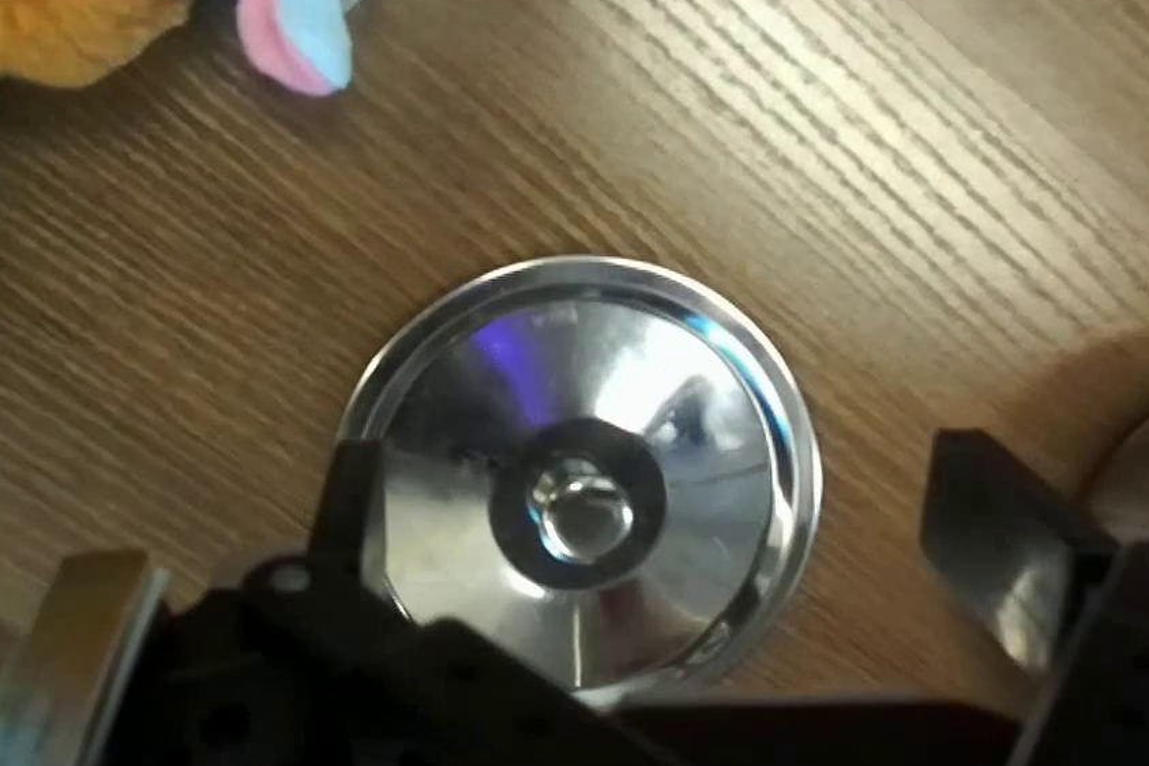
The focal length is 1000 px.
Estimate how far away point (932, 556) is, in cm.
16.5
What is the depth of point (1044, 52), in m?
0.196
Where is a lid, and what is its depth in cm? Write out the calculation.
Pixel: (578, 404)
Edge pixels: (370, 364), (804, 568)
Size in the image = √((804 - 370)² + (568 - 364)²) = 480 px
True size ≈ 9.9 cm
Distance = focal length × true size / size in the image = 1000 × 9.9 / 480 = 20.6 cm
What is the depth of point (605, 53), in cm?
18.8
